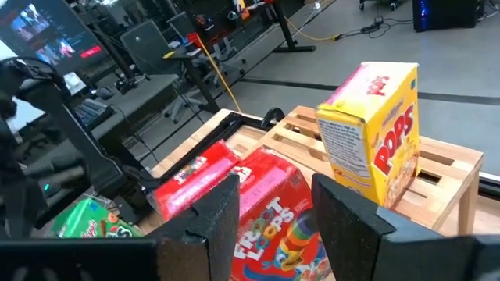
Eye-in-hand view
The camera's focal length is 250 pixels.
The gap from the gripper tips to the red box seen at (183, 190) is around 10 cm.
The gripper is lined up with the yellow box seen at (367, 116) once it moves 6 cm right and 1 cm up.
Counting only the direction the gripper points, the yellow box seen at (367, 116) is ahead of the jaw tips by 6 cm.
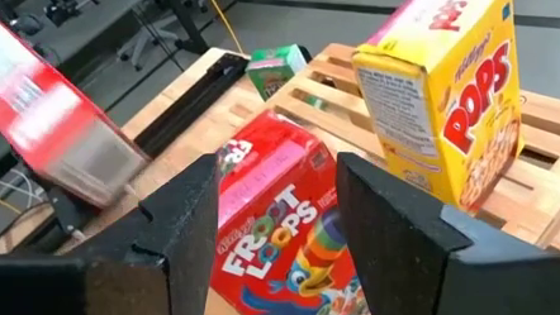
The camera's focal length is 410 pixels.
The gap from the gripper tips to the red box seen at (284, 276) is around 10 cm.
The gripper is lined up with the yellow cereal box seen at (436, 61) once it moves 7 cm right and 1 cm up.
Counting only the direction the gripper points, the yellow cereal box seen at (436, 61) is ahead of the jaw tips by 7 cm.
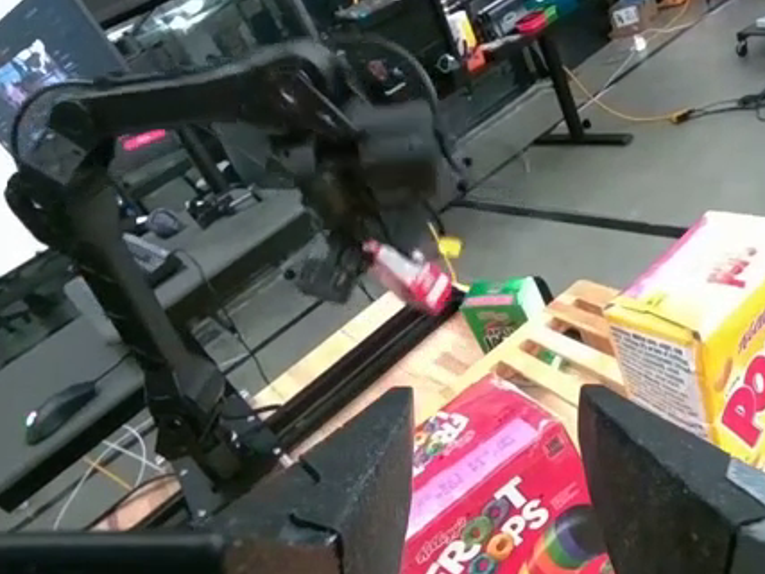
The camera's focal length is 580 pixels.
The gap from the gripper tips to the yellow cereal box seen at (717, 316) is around 11 cm.
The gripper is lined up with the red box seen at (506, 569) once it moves 1 cm right and 9 cm down.
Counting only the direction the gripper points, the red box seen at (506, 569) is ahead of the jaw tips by 5 cm.
